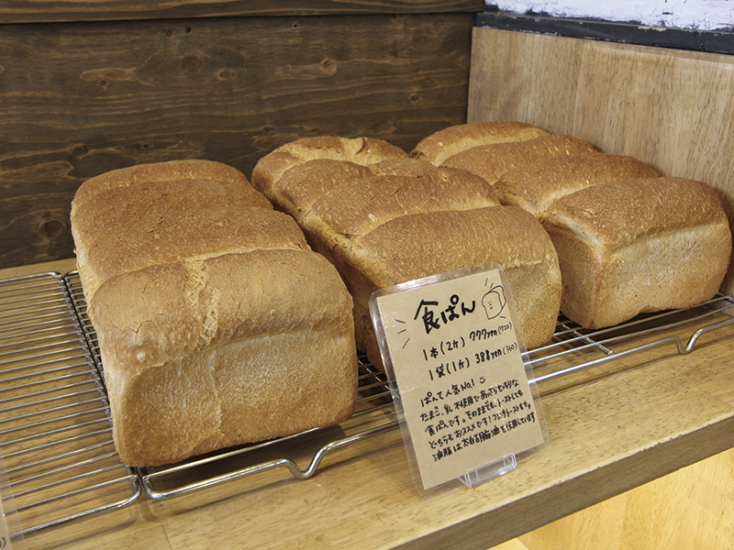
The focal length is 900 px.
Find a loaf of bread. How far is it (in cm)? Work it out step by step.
Pixel: (420, 236)
Edges: (255, 183), (558, 277)
Size in the image = √((558 − 255)² + (277 − 183)²) = 317 px
Physical size ≈ 19.8 cm
Distance from the camera = focal length × physical size / size in the image = 900 × 19.8 / 317 = 56.2 cm
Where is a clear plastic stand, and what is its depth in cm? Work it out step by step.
Pixel: (458, 376)
Edges: (438, 275), (480, 484)
Size in the image = √((480 − 438)² + (484 − 275)²) = 213 px
Physical size ≈ 11.3 cm
Distance from the camera = focal length × physical size / size in the image = 900 × 11.3 / 213 = 47.7 cm
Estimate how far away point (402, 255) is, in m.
0.53
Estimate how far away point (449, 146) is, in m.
0.73
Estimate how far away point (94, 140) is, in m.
0.71
